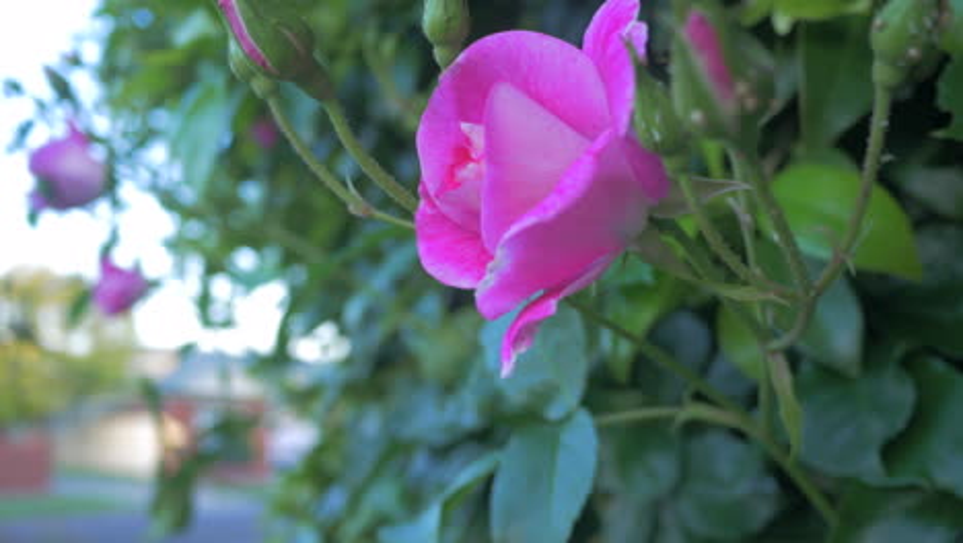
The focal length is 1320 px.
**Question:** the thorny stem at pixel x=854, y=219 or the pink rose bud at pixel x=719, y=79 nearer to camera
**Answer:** the pink rose bud

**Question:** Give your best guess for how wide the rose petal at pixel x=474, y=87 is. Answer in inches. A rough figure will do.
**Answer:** 2 inches

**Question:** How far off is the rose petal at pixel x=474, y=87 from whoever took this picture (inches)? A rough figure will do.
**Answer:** 13 inches

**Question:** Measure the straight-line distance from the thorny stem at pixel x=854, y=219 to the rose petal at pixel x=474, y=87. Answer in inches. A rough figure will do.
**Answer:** 4 inches

